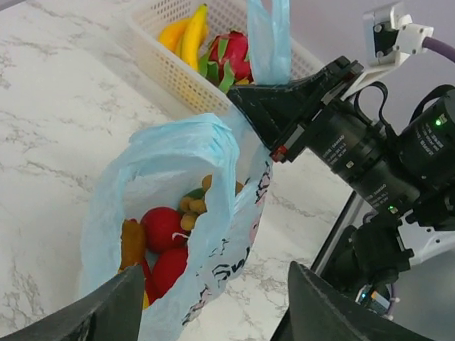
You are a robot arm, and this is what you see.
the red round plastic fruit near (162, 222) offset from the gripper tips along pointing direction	25.3 centimeters
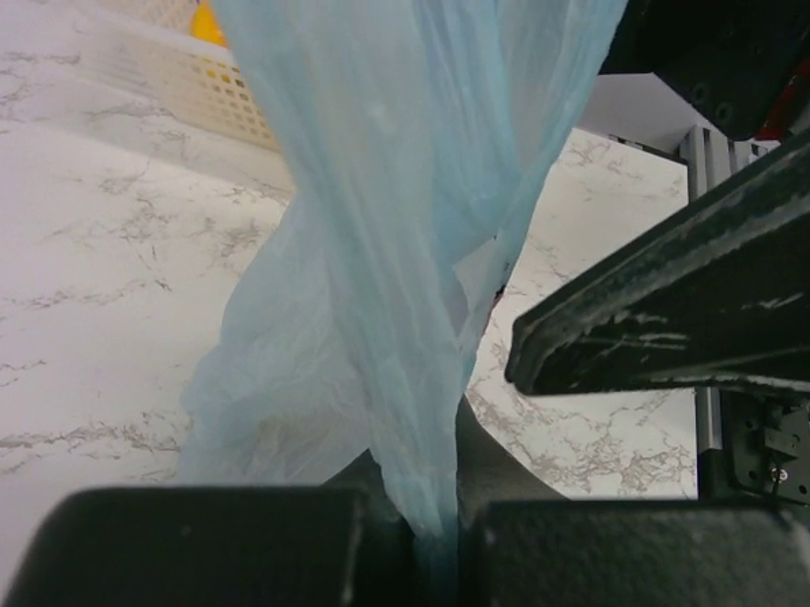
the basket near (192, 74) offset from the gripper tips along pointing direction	29.6 centimeters
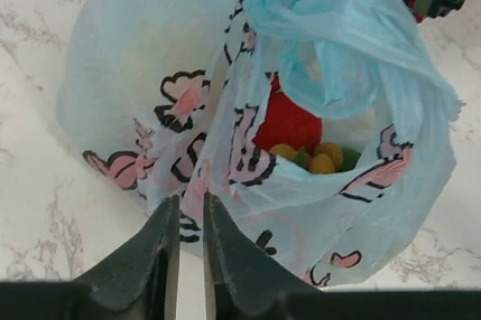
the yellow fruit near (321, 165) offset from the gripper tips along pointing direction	10.7 centimeters
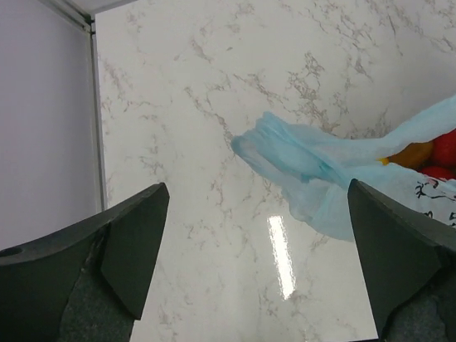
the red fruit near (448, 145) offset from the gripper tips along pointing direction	20.5 centimeters
